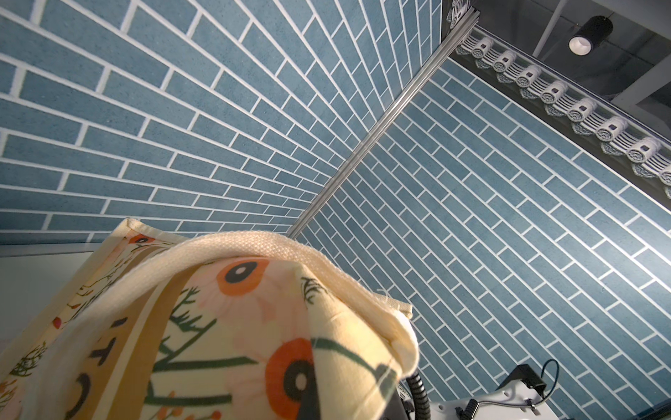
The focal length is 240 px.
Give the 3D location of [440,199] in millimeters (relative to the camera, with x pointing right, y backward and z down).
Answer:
(326, -765, -26)

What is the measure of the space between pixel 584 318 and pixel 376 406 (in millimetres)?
854

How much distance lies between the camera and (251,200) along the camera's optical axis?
0.665m

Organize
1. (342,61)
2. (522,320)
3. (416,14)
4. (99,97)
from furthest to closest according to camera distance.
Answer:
(522,320) > (416,14) > (342,61) > (99,97)

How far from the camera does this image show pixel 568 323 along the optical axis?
0.621 meters

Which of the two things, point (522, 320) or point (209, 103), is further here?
point (522, 320)

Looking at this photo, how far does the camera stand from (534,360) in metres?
0.640

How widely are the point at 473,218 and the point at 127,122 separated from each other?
82.1cm

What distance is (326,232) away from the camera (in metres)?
0.906

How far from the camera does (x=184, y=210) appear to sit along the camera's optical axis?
53.1cm

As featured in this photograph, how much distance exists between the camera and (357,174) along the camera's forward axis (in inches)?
34.50

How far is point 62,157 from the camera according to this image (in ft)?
1.070

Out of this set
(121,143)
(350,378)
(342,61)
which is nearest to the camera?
(350,378)

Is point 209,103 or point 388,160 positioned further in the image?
point 388,160

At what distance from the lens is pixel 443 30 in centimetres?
73.8

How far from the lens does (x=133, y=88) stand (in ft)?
1.088

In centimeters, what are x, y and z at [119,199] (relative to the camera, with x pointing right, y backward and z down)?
(-38.7, -41.6, -1.8)

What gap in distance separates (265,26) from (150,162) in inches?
11.30

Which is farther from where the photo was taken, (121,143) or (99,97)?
(121,143)

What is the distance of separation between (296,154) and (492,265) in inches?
24.78

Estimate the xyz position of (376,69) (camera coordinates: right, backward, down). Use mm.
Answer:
(106, -651, -340)

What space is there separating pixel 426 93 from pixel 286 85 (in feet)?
1.701

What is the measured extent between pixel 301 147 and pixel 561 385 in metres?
0.897
